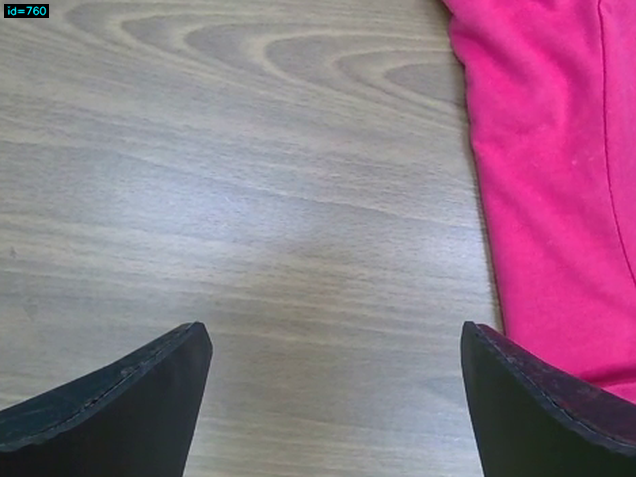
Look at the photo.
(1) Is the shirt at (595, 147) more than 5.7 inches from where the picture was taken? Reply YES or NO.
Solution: YES
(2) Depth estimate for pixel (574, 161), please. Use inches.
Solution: The estimated depth of pixel (574, 161) from the camera is 9.7 inches.
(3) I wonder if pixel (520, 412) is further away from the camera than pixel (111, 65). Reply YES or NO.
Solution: NO
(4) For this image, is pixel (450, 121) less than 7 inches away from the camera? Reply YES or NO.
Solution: NO
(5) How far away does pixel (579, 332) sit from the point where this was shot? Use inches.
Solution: Pixel (579, 332) sits 9.8 inches from the camera.
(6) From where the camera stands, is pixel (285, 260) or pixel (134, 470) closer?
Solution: From the camera's viewpoint, the closer of pixel (285, 260) and pixel (134, 470) is pixel (134, 470).
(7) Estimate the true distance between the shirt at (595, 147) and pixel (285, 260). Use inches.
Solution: From the shirt at (595, 147) to pixel (285, 260) it is 6.1 inches.
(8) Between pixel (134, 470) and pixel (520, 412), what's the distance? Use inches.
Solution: Measured in 3D, the distance from pixel (134, 470) to pixel (520, 412) is 2.9 inches.
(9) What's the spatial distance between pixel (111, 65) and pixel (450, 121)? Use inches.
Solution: The Euclidean distance from pixel (111, 65) to pixel (450, 121) measures 6.1 inches.
